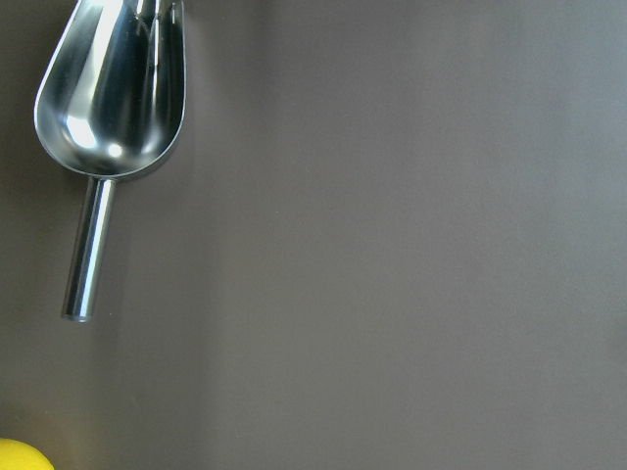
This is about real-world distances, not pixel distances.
d(the point at 304,40, the point at 464,176): 16.0 cm
depth of the point at 507,248: 35.5 cm
depth at the point at 464,176: 35.1 cm
measured depth of the point at 62,422: 34.6 cm
